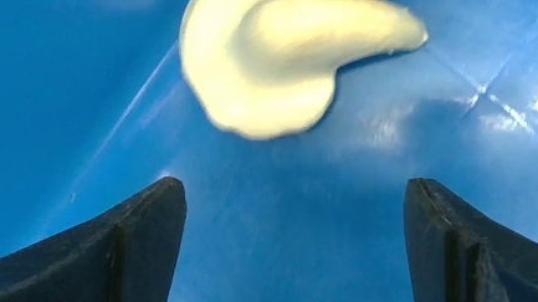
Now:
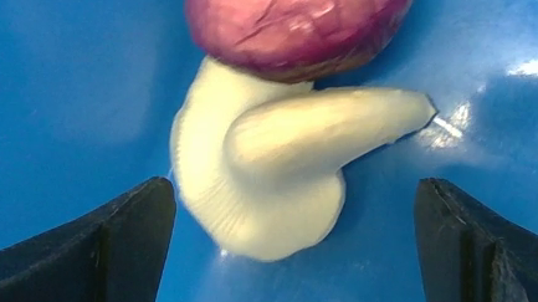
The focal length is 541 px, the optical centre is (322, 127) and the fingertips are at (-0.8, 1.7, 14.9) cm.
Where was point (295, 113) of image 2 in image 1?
[320, 3]
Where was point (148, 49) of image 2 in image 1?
out of view
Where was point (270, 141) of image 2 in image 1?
[292, 23]
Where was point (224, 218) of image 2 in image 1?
[221, 88]
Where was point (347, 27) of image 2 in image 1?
out of view
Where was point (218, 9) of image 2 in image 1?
out of view
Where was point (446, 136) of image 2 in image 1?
[431, 62]
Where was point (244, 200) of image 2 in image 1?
[244, 76]
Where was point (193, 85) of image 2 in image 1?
out of view
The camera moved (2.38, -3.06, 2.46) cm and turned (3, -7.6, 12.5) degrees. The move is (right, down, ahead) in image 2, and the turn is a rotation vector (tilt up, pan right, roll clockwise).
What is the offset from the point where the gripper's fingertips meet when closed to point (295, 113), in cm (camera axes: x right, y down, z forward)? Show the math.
Match in image 1: (320, 3)
Lens distortion: small
Without the rotation = (320, 3) rotated by (-3, 7.6, -12.5) degrees = (368, 27)
Parallax in y = 27 - 113 = -86 px
Pixels from centre = 27 - 127 = -100 px
Depth = (focal length · move down - pixels from centre · move ahead) / parallax = (541 · (-3.06) - (-100) · 2.46) / (-86) = (-1655.46 - (-246)) / (-86) = -1409.46 / (-86) = 16.4 cm
Right of the camera = (x - centre x) · depth / focal length = (295 - 322) · 16.4 / 541 = -0.8 cm
Down from the camera = (y - centre y) · depth / focal length = (113 - 127) · 16.4 / 541 = -0.4 cm
From the fingertips = (right, down, depth) - fingertips = (-0.8, -0.4, 16.4) - (-0.8, 1.7, 14.9) = (0.0, -2.1, 1.5) cm
Between the fingers? no
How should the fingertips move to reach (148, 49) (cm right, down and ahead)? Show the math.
Match in image 1: out of view, so can't triangulate
Depth by eye ≈ 18.7 cm
Right of the camera = (x - centre x) · depth / focal length = (148 - 322) · 18.7 / 541 = -6.0 cm
Down from the camera = (y - centre y) · depth / focal length = (49 - 127) · 18.7 / 541 = -2.7 cm
From the fingertips = (right, down, depth) - fingertips = (-6.0, -2.7, 18.7) - (-0.8, 1.7, 14.9) = (-5.2, -4.4, 3.8) cm
Between the fingers? no
